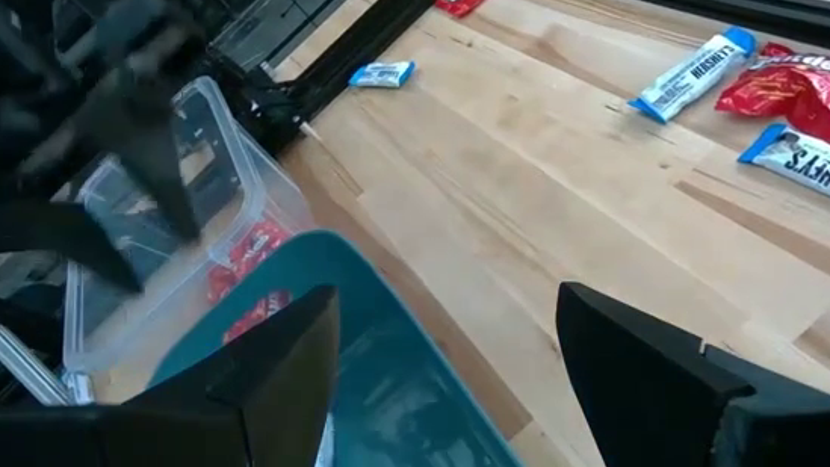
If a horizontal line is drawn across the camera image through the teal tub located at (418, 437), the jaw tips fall above it.
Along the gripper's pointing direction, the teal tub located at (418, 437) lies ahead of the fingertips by 16.9cm.
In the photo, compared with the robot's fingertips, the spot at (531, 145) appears higher.
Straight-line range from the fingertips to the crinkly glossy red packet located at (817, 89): 32.8cm.
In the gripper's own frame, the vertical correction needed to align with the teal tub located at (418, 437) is 20.5cm down.
